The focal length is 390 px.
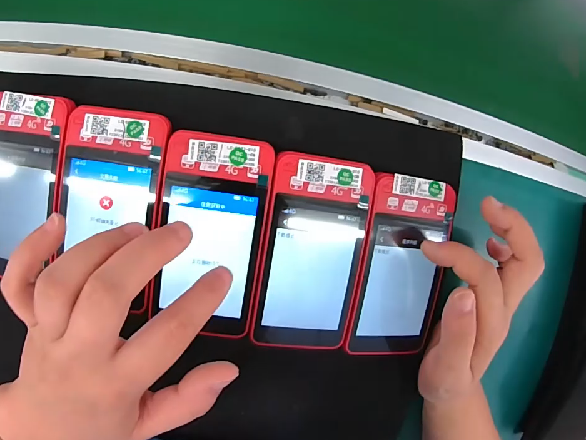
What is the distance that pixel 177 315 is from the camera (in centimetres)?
15.3

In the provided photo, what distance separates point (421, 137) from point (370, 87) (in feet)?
0.16

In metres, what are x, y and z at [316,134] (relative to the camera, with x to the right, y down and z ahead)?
(0.015, -0.054, 0.240)

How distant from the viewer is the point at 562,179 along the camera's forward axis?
0.990 feet

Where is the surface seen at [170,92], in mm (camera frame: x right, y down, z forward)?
(-76, -79, 222)

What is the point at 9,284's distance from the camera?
5.20 inches

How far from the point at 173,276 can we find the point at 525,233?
0.695 ft

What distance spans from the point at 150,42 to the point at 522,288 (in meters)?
0.29

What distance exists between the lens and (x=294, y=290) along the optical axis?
229 mm

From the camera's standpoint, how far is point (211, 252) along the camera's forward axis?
0.22m

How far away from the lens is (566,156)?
1.005 feet

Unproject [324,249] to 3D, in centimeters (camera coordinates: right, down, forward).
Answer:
(1.9, 1.7, 22.8)

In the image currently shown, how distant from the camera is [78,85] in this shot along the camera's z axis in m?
0.21

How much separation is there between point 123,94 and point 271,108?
0.314ft

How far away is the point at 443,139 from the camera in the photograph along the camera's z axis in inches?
10.13

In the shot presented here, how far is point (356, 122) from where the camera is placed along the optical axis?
24.5 cm
